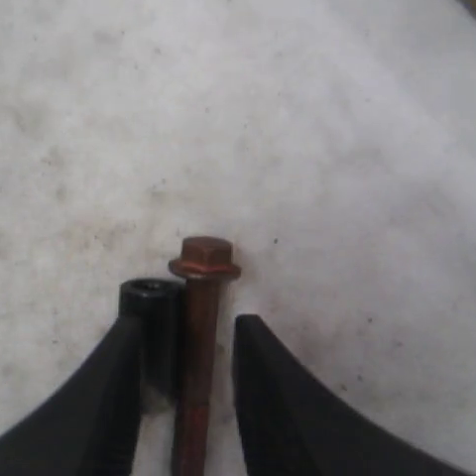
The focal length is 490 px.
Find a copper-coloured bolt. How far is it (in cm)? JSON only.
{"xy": [201, 336], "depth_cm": 13.5}
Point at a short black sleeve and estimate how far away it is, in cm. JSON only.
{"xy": [152, 332], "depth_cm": 13.1}
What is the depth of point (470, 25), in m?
0.142
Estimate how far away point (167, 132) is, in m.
0.144
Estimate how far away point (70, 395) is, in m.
0.081
